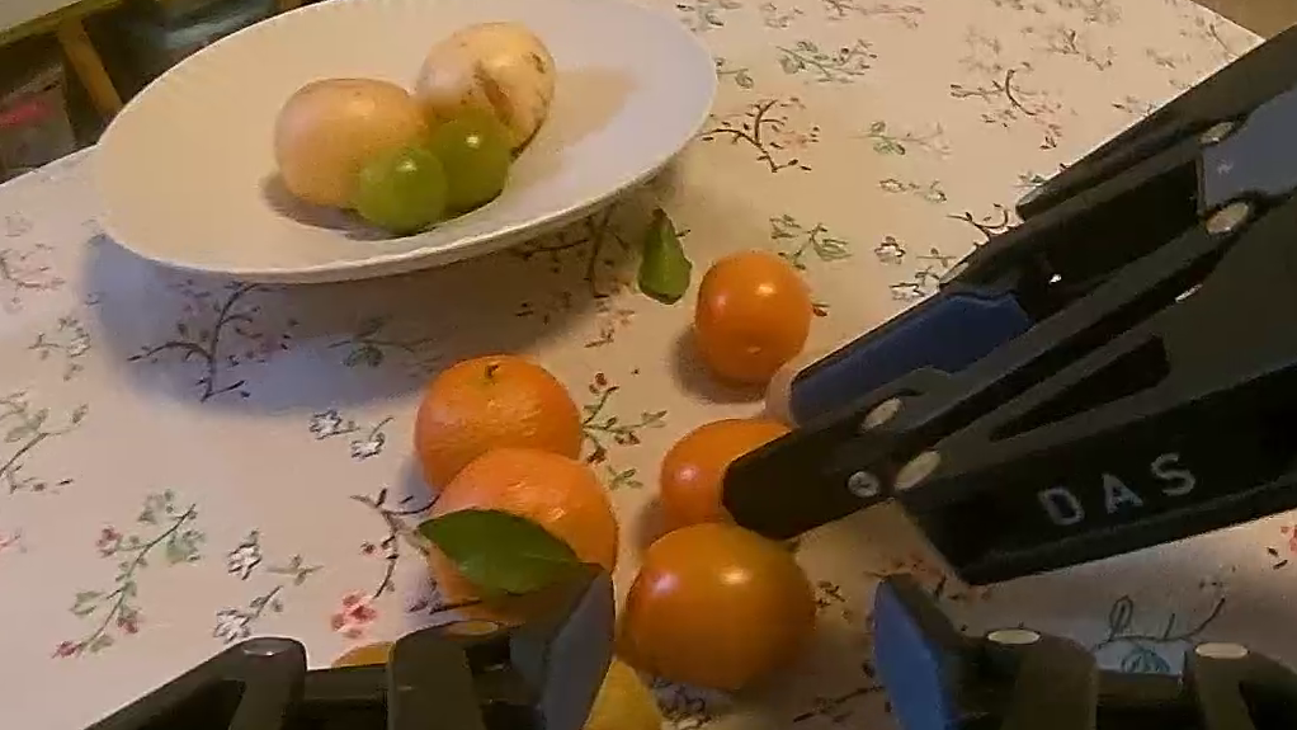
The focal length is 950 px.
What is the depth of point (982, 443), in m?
0.115
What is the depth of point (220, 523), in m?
0.202
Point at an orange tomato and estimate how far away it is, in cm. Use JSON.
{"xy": [754, 309], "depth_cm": 23.7}
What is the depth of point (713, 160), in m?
0.321
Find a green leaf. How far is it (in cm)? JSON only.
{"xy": [500, 549], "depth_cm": 16.5}
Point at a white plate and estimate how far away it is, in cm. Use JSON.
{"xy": [189, 188], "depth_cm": 26.5}
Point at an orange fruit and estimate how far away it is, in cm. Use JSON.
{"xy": [718, 612], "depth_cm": 16.9}
